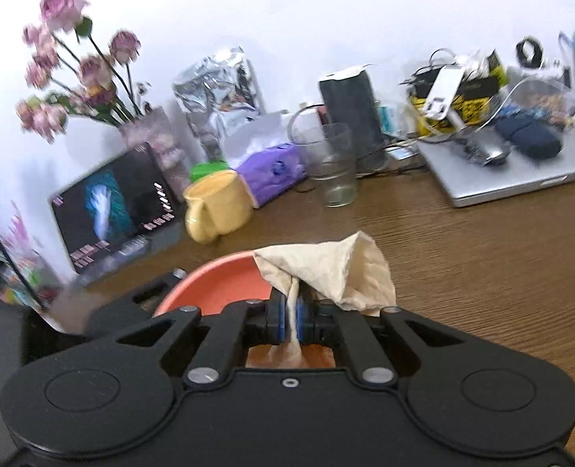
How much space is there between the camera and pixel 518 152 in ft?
1.09

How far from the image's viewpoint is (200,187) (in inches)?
19.93

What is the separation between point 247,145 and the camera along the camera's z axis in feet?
1.72

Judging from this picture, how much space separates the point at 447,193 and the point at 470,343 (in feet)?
1.09

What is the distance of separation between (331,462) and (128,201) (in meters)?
0.66

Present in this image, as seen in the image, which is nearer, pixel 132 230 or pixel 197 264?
pixel 197 264

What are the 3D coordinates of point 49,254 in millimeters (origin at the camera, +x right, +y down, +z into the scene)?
(-1407, 136, 1330)

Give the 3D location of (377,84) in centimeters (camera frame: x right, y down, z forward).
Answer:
(19.7, -32.7, 57.0)

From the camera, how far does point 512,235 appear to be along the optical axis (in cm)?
25.5

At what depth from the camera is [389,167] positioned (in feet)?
1.61

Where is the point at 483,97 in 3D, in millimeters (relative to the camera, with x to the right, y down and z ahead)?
(399, -274, 458)

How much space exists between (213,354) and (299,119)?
0.53 meters

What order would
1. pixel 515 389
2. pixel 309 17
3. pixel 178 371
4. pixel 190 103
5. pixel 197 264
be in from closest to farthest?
pixel 515 389 → pixel 178 371 → pixel 197 264 → pixel 309 17 → pixel 190 103

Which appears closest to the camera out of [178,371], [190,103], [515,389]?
[515,389]

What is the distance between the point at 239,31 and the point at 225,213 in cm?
44.7

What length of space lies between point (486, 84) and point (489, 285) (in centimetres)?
46.2

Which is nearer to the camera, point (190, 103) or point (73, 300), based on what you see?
point (73, 300)

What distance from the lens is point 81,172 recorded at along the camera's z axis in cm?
92.3

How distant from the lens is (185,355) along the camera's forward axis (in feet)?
0.24

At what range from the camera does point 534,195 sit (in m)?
0.28

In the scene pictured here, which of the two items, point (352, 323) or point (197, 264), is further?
point (197, 264)

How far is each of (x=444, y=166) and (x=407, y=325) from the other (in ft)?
1.26

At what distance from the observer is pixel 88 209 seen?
562mm
